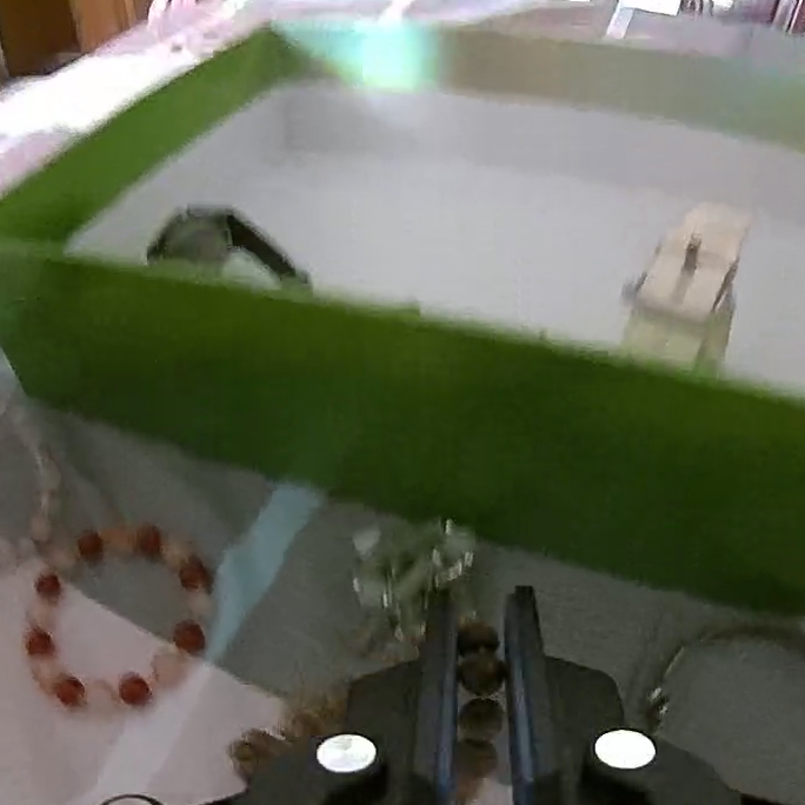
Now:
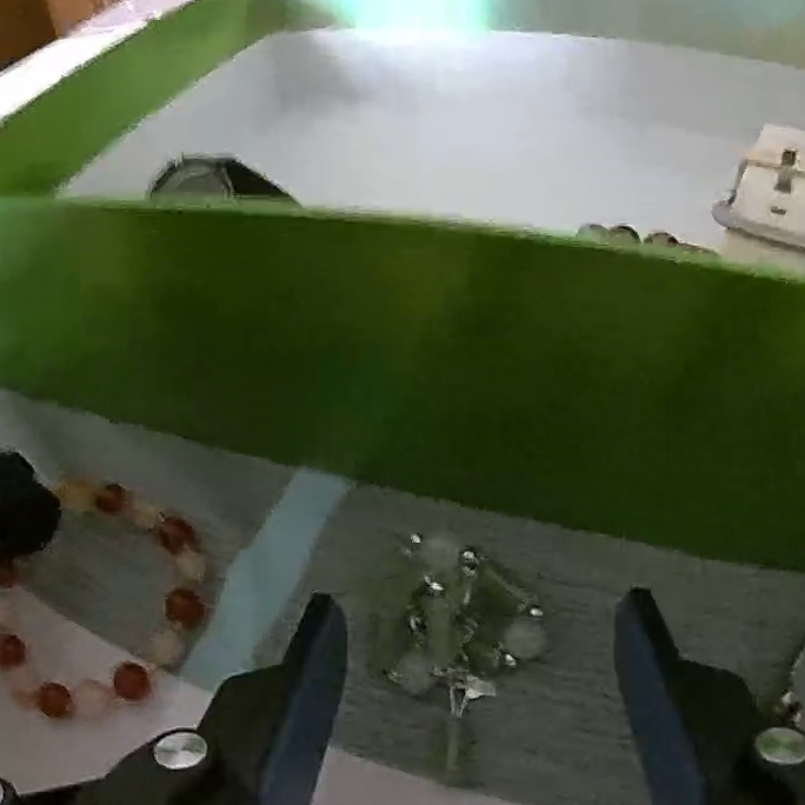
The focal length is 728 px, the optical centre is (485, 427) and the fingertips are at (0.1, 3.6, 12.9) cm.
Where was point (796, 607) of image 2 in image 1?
[683, 623]
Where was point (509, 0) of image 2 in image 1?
[499, 68]
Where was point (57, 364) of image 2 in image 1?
[76, 381]
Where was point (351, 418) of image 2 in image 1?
[321, 445]
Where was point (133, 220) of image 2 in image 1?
[140, 280]
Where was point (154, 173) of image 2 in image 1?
[162, 225]
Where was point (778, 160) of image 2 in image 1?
[684, 249]
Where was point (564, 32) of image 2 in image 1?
[546, 98]
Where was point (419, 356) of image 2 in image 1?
[372, 403]
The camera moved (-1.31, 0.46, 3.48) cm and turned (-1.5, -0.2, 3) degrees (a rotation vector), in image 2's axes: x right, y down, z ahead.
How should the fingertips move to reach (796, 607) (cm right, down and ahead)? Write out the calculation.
Match in image 1: (683, 623)
Lens distortion: too large to triangulate
Depth by eye ≈ 13.8 cm
Right of the camera ≈ 6.5 cm
Down from the camera ≈ 3.8 cm
Offset = (right, down, depth) − fingertips = (6.5, 3.8, 13.8) − (0.1, 3.6, 12.9) = (6.4, 0.2, 0.9) cm
If I closed now, would that point be between the fingertips? no
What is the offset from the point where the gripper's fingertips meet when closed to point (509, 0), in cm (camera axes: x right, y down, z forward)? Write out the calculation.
Match in image 1: (499, 68)
Lens distortion: too large to triangulate
Depth by eye ≈ 25.3 cm
Right of the camera ≈ 0.9 cm
Down from the camera ≈ -17.0 cm
Offset = (right, down, depth) − fingertips = (0.9, -17.0, 25.3) − (0.1, 3.6, 12.9) = (0.8, -20.6, 12.4) cm
If I closed now, would that point be between the fingertips? no
